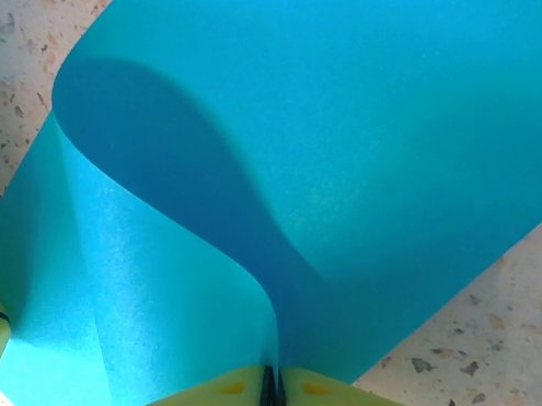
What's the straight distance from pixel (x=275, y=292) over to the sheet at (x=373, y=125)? 41 millimeters.
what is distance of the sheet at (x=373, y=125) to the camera 85 millimeters.
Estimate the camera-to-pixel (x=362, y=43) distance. 83 millimeters.
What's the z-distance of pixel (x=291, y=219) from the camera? 91 millimeters.
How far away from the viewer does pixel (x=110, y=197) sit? 100 millimeters.
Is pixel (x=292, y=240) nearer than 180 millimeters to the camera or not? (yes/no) Yes.
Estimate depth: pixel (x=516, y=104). 78 millimeters.
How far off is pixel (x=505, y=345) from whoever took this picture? 86 millimeters.
